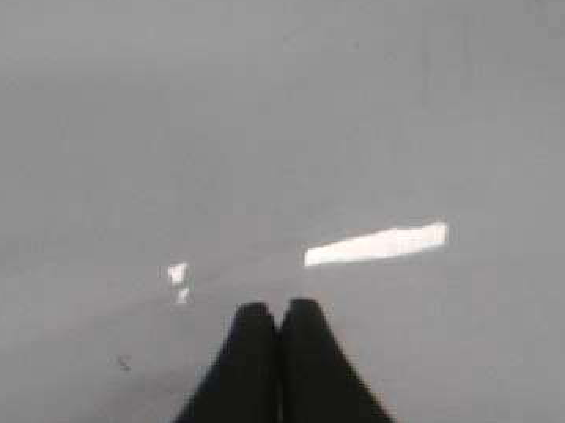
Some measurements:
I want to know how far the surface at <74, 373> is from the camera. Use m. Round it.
0.16 metres
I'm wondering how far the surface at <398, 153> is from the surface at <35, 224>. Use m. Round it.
0.08 metres
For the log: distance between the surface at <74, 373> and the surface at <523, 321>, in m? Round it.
0.09 metres
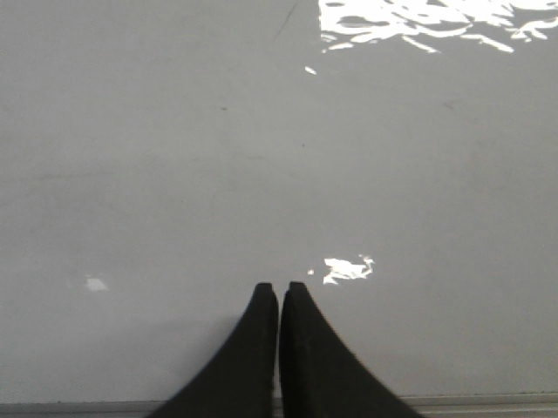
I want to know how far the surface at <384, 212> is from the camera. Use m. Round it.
0.15 metres
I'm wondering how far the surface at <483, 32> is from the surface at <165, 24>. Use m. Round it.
0.11 metres
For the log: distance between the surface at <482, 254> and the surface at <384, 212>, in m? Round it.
0.04 metres
